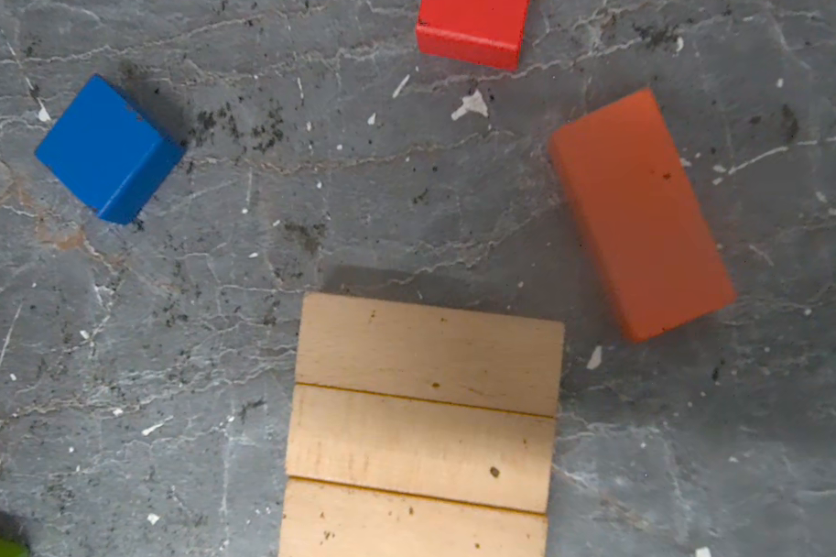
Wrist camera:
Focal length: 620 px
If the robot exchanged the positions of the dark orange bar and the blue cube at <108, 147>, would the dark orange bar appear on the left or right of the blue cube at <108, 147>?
left
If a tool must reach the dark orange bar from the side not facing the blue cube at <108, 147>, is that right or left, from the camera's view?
right
